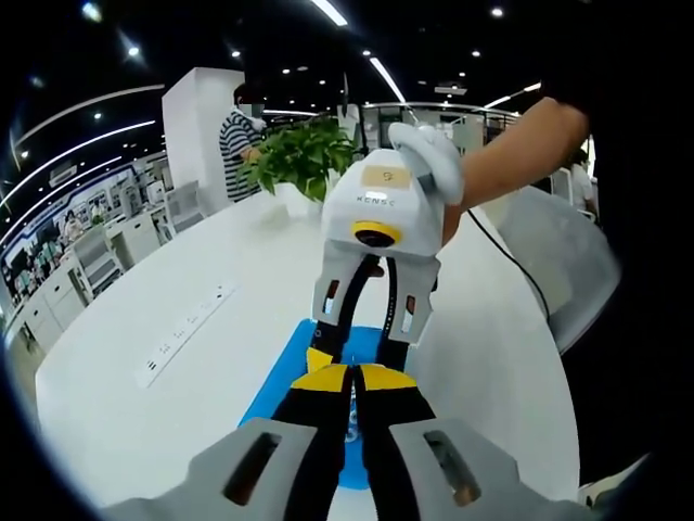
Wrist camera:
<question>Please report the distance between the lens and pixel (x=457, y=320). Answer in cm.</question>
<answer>Close to 30.2cm.</answer>
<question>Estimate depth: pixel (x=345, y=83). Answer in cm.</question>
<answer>Roughly 152.2cm from the viewpoint.</answer>
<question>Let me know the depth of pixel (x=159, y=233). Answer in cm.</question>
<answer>Roughly 183.2cm.</answer>
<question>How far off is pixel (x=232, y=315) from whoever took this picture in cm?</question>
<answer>Approximately 35.0cm.</answer>
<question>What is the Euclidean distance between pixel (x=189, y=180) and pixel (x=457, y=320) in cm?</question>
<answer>Best guess: 354.1cm.</answer>
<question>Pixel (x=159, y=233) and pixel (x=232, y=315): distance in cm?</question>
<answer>approx 242.6cm</answer>
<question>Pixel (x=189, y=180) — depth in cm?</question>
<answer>That's 251.8cm.</answer>
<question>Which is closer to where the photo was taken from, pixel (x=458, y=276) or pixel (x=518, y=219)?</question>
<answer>Pixel (x=458, y=276), it seems.</answer>
